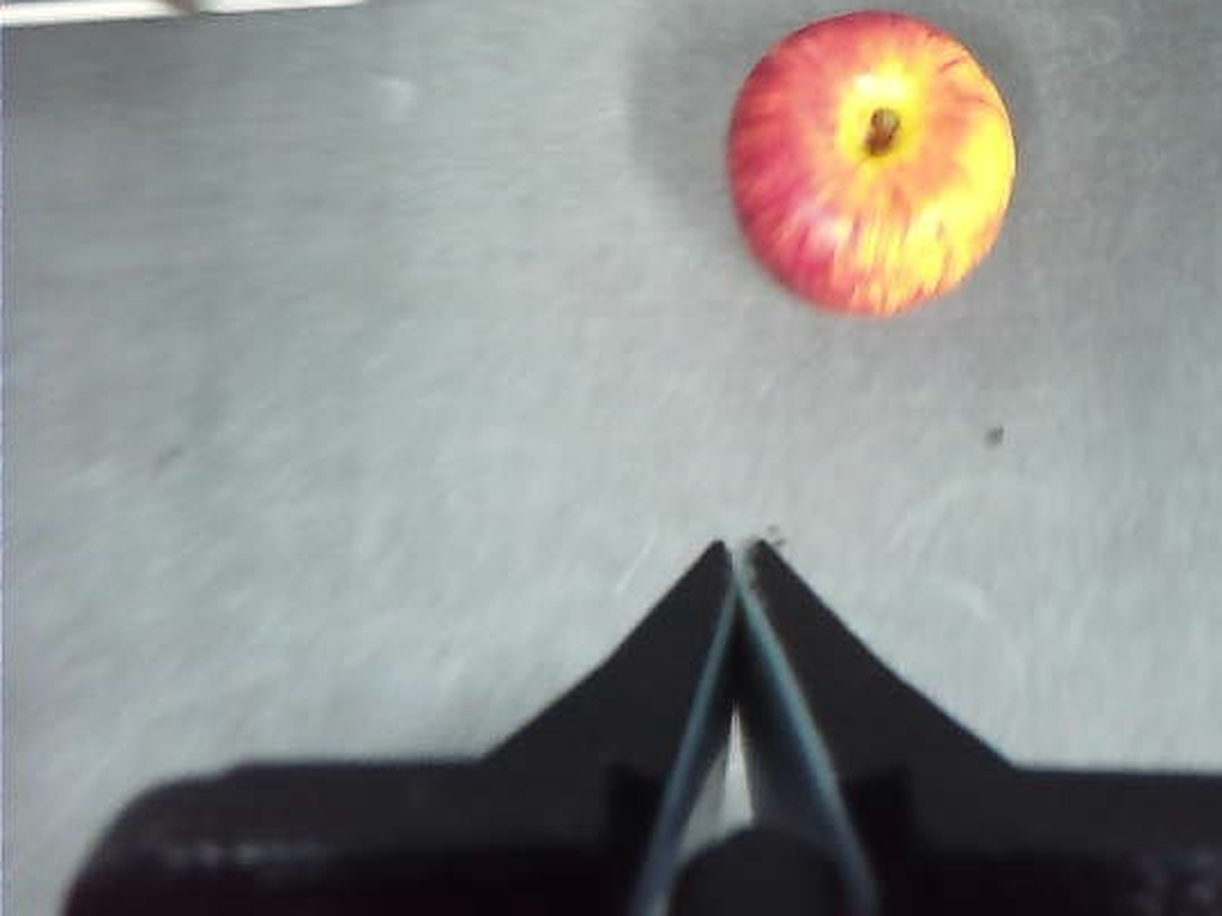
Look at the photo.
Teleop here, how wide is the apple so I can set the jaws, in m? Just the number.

0.069

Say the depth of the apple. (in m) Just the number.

0.243

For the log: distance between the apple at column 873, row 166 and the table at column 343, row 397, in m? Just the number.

0.175

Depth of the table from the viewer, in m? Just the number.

0.309

